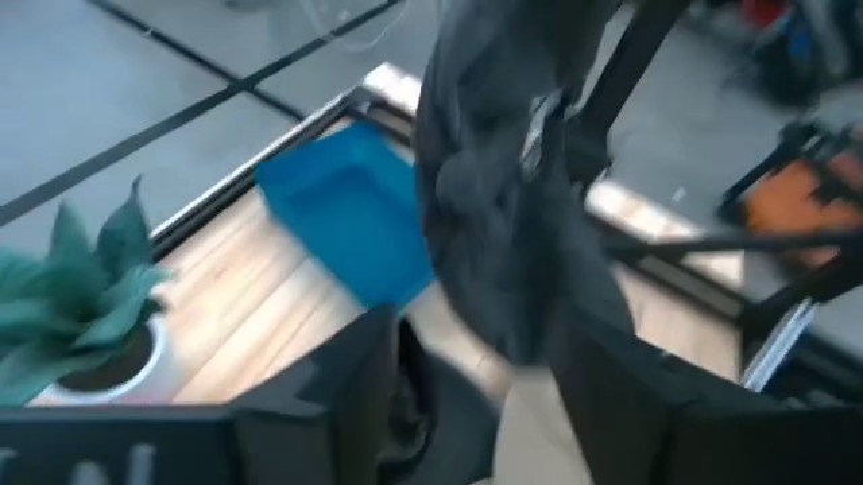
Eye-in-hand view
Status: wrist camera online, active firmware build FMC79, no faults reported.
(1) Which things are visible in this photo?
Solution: The photo shows a potted plant, a blue tray, a dark item resembling fabric, a wooden tabletop and dark gripper fingers.
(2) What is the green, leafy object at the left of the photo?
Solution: A potted plant
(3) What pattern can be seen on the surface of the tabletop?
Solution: The surface shows parallel lines between pale planks.
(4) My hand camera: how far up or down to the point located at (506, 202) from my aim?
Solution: up by 0.8 inches
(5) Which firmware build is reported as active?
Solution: The active firmware build is FMC79.
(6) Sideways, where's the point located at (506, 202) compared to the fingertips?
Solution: right by 0.5 inches
